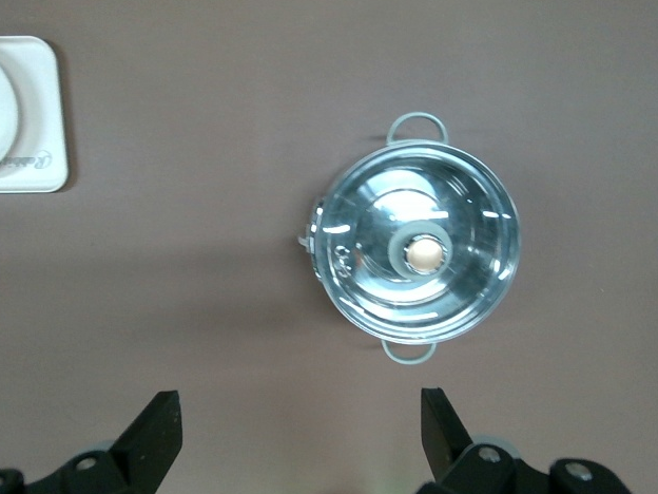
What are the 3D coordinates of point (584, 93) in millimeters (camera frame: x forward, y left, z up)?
(576, -364, 219)

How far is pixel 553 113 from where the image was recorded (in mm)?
582

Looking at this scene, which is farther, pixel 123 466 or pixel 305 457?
pixel 305 457

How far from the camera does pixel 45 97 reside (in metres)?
0.591

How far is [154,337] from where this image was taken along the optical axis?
2.136 ft

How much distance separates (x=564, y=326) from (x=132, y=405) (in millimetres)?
708

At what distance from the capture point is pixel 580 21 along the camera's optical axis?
1.845 ft

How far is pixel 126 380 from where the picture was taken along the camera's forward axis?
0.664 meters

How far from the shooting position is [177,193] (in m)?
0.615

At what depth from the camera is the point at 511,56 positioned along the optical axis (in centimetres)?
57.2

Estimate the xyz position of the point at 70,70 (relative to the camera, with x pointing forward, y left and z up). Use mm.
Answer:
(590, 378, 258)

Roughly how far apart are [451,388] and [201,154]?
532 mm

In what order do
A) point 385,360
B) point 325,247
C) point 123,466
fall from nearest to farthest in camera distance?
point 123,466 → point 325,247 → point 385,360

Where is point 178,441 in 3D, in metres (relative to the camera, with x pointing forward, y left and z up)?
(0.149, 0.055, -0.072)

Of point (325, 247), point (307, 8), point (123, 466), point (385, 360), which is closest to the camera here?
point (123, 466)

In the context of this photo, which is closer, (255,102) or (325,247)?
(325,247)

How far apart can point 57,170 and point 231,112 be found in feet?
0.909

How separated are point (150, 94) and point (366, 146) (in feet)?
1.067

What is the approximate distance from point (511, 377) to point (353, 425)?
0.265 m

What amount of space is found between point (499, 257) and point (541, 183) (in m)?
0.176

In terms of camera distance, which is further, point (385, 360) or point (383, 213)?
point (385, 360)

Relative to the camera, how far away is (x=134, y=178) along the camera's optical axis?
0.613 metres

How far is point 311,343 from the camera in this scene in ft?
2.121
